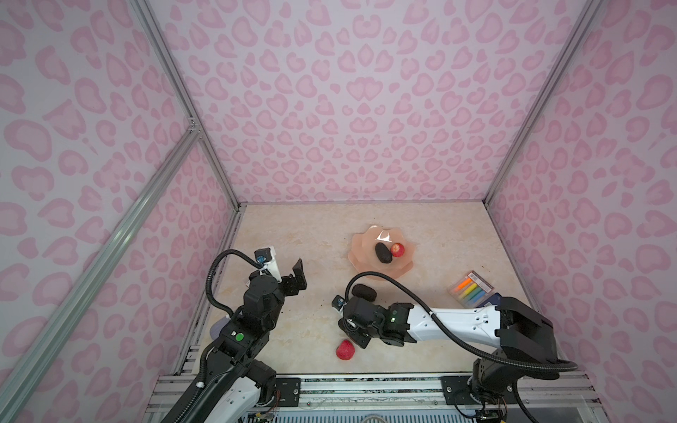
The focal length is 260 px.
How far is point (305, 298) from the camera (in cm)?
93.6
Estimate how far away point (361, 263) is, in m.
1.007
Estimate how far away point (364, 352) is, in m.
0.821
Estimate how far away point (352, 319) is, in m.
0.619
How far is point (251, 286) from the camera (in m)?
0.538
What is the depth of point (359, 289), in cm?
91.7
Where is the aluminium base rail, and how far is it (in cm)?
(424, 392), 76.0 cm
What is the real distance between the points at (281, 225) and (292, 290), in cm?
53.8
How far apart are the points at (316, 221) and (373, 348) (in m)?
0.577
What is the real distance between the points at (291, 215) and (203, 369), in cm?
78.1
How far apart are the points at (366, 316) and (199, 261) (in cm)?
73.0
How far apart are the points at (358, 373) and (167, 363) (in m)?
0.590
